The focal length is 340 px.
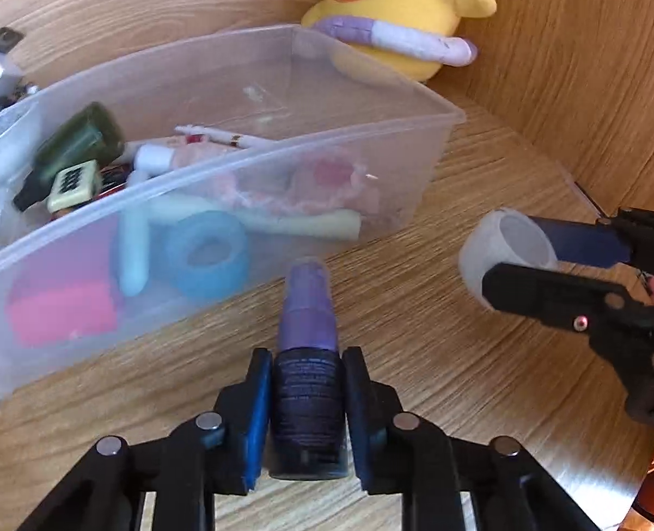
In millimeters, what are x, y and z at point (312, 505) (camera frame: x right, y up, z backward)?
(-4, -87, -98)

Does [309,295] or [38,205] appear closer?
[309,295]

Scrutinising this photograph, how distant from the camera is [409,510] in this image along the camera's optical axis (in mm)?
52

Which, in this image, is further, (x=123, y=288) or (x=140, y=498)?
(x=123, y=288)

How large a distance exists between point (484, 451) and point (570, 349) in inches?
4.82

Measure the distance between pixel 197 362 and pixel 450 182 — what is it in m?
0.19

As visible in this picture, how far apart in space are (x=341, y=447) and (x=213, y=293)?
81 mm

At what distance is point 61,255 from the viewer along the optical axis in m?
0.07

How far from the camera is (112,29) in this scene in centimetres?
20.8

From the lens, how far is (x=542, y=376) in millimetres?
136

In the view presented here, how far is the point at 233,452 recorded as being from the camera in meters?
0.07

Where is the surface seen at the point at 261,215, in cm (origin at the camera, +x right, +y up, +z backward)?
(-2.3, 1.7, -11.3)

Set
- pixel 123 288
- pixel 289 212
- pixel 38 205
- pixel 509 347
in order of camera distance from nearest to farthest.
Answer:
pixel 123 288 < pixel 289 212 < pixel 509 347 < pixel 38 205

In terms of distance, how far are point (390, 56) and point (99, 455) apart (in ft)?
1.00

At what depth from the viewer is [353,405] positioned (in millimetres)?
89

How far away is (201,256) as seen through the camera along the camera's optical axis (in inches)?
4.41

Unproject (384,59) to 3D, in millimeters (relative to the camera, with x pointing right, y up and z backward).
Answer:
(51, 175, -243)

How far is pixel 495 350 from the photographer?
14.3 centimetres

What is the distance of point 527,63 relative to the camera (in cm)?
23.9

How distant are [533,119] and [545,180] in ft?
0.25

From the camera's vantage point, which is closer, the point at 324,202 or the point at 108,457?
the point at 108,457

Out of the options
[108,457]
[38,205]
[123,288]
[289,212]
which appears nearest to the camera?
[108,457]

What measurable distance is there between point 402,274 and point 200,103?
0.612 ft
